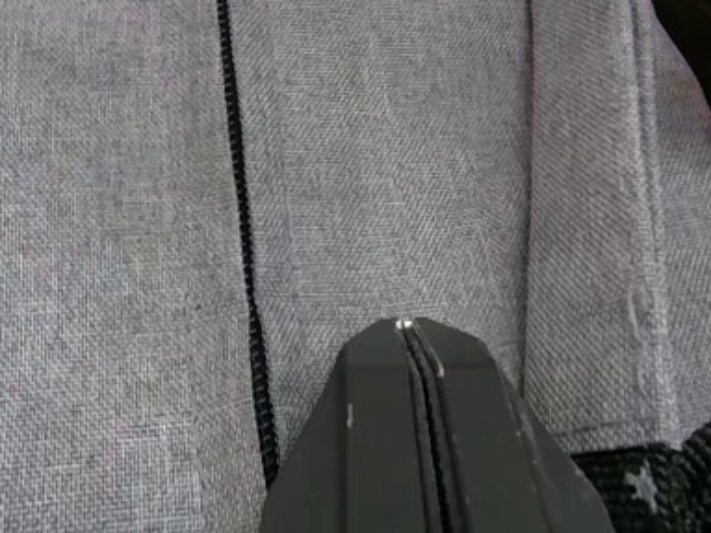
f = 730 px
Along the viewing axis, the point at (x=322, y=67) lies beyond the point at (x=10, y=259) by 2.1cm.
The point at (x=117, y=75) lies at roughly 11.7cm from the camera.
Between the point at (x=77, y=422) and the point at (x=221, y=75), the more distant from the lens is the point at (x=221, y=75).
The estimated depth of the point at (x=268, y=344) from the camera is 9.7cm.
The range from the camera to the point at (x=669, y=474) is 8.1cm.
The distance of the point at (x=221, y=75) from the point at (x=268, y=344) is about 4.7cm.
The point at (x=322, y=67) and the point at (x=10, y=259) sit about 5.7cm from each other.
